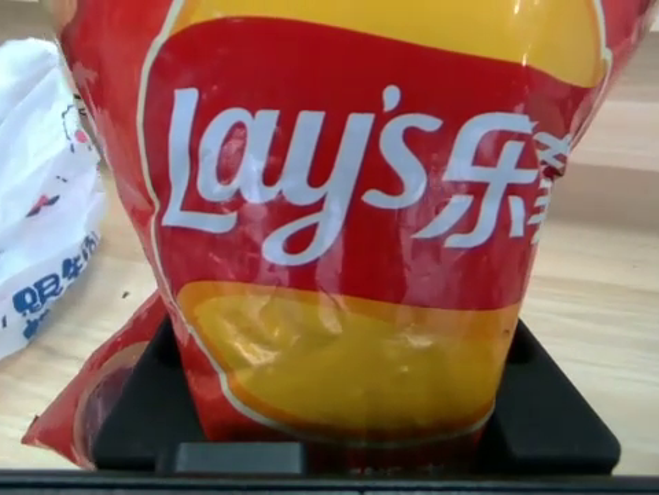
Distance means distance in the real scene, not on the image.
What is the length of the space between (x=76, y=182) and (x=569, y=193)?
0.453m

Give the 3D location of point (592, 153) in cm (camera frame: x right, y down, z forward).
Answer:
(26.8, -9.6, 47.8)

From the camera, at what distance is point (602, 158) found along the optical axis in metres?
0.481

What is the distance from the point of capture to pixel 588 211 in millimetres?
447

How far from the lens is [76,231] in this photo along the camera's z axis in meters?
0.295

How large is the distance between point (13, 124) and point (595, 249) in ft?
1.504

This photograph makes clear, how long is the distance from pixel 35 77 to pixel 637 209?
558 mm

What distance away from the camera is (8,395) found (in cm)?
24.3

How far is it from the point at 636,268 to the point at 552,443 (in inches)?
14.97

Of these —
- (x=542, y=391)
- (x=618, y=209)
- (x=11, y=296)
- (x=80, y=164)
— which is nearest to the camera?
(x=542, y=391)

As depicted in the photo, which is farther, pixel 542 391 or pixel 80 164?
pixel 80 164

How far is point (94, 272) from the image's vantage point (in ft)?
1.085

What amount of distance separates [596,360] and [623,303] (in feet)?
0.236

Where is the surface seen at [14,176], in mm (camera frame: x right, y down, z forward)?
(-203, -46, 273)

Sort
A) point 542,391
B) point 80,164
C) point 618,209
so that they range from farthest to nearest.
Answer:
point 618,209, point 80,164, point 542,391

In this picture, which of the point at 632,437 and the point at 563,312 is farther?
the point at 563,312

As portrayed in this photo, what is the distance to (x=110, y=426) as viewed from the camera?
6.8cm

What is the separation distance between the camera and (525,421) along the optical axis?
7.2cm

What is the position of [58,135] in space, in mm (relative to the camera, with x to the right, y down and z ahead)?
(-190, -79, 301)

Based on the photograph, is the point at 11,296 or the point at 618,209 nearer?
the point at 11,296

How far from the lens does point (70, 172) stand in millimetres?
307

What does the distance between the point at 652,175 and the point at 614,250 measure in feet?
0.475

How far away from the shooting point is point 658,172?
0.483 m
